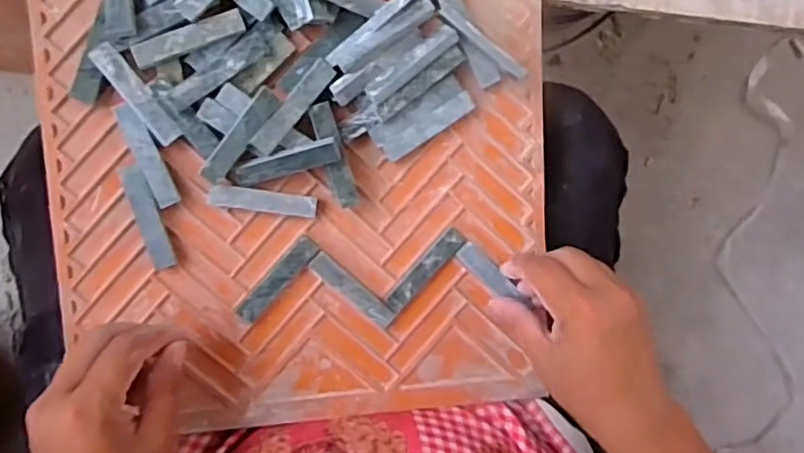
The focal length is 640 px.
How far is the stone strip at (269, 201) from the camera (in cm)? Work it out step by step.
Edges: (207, 194), (316, 208)
Actual size ~ 6.6 cm
Size in pixels = sqrt((316 - 207)**2 + (208 - 194)**2) = 110 px
Distance = focal length * actual size / size in pixels = 640 * 6.6 / 110 = 38.4 cm
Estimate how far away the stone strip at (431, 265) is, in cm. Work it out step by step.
Edges: (460, 233), (387, 307)
Actual size ~ 6.4 cm
Size in pixels = sqrt((460 - 387)**2 + (307 - 233)**2) = 104 px
Distance = focal length * actual size / size in pixels = 640 * 6.4 / 104 = 39.4 cm
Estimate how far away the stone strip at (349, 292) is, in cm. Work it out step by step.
Edges: (313, 258), (390, 323)
Actual size ~ 6.3 cm
Size in pixels = sqrt((390 - 313)**2 + (323 - 258)**2) = 101 px
Distance = focal length * actual size / size in pixels = 640 * 6.3 / 101 = 39.9 cm
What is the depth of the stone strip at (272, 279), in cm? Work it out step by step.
Edges: (313, 241), (241, 318)
Actual size ~ 6.3 cm
Size in pixels = sqrt((313 - 241)**2 + (318 - 241)**2) = 105 px
Distance = focal length * actual size / size in pixels = 640 * 6.3 / 105 = 38.4 cm
